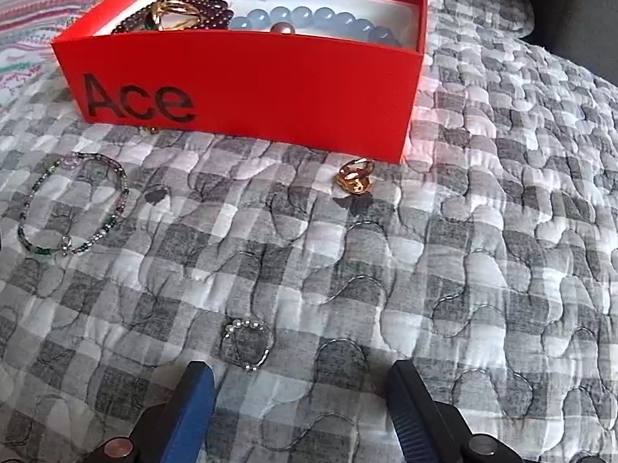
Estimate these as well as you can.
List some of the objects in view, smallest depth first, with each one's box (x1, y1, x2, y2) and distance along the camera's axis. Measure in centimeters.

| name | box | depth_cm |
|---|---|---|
| gold ring | [335, 157, 375, 195] | 16.2 |
| light blue bead bracelet | [229, 6, 400, 46] | 16.4 |
| silver beaded ring | [17, 152, 130, 256] | 17.7 |

